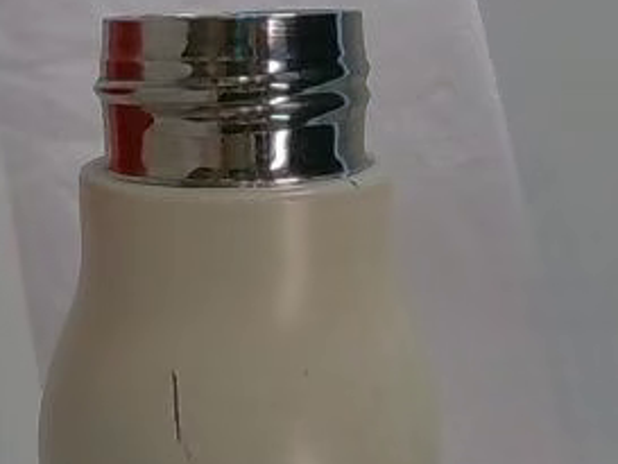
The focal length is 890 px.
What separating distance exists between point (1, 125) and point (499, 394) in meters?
0.364

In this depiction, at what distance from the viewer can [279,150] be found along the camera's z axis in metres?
0.124

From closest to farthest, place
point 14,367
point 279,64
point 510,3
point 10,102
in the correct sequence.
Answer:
point 279,64, point 14,367, point 10,102, point 510,3

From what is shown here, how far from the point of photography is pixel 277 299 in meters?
0.125

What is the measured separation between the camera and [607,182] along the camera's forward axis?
2.725 ft

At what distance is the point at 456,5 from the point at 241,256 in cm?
51.4

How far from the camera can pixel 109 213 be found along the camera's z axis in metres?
0.128

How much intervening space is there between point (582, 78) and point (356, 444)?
2.524ft

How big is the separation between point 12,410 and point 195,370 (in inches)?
13.72

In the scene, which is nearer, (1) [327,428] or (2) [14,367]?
(1) [327,428]

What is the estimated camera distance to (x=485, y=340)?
55.8 cm

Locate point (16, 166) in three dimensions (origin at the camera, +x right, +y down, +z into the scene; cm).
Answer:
(-19.3, -4.4, 57.9)

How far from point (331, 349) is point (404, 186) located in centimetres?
45.4

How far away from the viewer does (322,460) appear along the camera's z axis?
0.128m

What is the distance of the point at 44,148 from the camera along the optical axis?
58.0 centimetres

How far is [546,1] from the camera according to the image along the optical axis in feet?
2.813

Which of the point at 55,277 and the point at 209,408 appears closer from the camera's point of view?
the point at 209,408

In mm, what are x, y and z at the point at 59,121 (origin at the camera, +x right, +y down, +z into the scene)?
(-164, -73, 584)

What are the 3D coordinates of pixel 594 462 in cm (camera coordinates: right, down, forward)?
(24.5, 20.1, 78.4)

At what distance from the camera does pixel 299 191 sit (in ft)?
0.409

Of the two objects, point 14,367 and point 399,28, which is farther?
point 399,28

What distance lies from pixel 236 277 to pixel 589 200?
75.1 centimetres

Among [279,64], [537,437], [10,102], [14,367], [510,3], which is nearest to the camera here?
[279,64]
